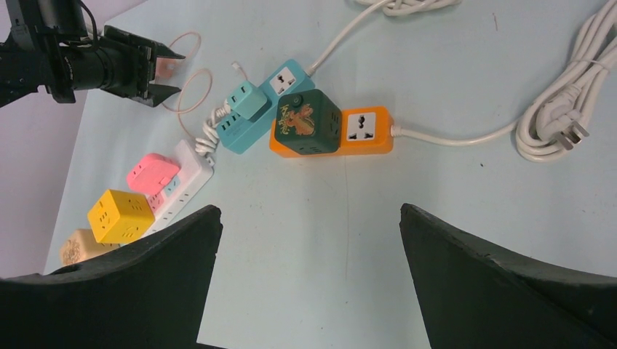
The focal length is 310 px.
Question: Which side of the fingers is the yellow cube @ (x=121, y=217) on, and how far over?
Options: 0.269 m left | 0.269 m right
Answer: 0.269 m left

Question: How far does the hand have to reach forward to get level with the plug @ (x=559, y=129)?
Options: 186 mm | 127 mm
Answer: 127 mm

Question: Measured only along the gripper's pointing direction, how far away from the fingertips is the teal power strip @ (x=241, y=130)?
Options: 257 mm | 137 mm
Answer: 257 mm

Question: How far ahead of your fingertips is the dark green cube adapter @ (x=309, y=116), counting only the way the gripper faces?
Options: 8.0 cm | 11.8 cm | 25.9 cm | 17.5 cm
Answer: 17.5 cm

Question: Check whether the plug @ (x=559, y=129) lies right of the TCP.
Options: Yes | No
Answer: Yes

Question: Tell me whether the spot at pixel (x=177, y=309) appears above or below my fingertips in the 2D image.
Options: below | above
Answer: below

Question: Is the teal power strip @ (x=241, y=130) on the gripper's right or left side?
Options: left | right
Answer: left

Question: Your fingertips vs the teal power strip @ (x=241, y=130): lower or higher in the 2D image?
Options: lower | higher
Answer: lower

